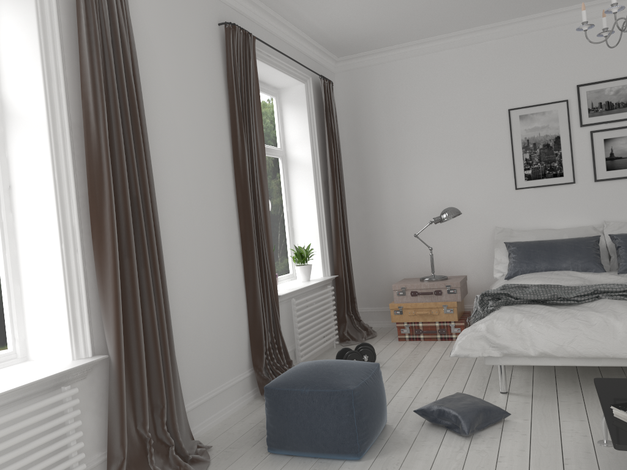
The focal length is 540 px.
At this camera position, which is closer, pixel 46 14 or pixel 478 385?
pixel 46 14

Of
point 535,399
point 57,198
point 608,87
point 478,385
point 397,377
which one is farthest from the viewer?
point 608,87

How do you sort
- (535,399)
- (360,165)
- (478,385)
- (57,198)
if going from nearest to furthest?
(57,198) < (535,399) < (478,385) < (360,165)

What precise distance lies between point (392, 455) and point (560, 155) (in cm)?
375

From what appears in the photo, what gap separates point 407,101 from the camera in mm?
5841

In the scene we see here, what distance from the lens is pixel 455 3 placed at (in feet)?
15.7

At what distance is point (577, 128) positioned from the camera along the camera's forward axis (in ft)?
17.1

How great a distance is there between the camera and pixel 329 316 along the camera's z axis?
201 inches

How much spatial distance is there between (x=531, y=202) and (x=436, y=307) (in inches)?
57.4

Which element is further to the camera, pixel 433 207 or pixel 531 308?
pixel 433 207

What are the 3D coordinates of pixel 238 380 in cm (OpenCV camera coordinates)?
(-52, 100, 373)

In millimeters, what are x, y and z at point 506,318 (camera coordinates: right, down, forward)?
(1220, 530, 3441)

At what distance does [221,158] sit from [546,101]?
11.1 ft

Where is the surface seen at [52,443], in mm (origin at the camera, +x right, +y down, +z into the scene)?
(-1069, 858, 2229)

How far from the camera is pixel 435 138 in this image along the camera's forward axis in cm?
575

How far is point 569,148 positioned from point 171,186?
3927mm

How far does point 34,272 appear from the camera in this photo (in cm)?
257

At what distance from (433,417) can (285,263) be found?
2639mm

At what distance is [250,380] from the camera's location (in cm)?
389

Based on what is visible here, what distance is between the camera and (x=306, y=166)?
5434 mm

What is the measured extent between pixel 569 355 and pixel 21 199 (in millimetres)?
3091

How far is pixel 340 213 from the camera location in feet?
18.3

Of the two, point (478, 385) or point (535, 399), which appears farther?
point (478, 385)
